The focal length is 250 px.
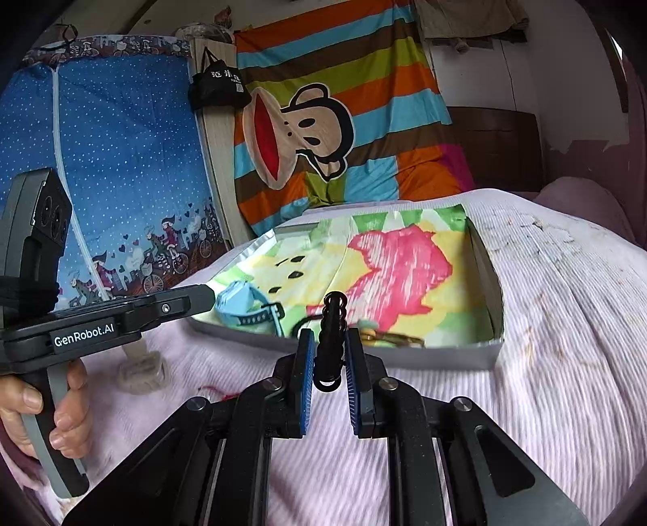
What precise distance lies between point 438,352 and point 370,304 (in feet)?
0.363

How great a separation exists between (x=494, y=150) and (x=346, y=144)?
91.3cm

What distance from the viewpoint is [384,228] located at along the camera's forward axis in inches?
14.48

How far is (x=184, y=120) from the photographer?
0.917m

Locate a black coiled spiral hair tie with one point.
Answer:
[332,323]

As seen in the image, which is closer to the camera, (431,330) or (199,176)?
(431,330)

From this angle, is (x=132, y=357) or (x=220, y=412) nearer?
(x=220, y=412)

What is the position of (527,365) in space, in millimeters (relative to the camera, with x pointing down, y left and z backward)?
(71, -156, -135)

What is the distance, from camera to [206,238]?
3.765 ft

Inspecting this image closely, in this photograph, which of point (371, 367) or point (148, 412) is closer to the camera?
point (371, 367)

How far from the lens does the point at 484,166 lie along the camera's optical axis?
1166mm

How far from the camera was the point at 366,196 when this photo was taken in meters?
1.147

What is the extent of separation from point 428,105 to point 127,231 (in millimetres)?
1591

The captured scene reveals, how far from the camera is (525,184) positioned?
1.088 meters

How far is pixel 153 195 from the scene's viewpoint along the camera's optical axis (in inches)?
32.45

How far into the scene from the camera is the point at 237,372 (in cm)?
21.4

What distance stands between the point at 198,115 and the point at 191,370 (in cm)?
137.0

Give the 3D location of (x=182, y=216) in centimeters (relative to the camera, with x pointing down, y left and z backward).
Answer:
(-25.7, 64.7, -97.2)
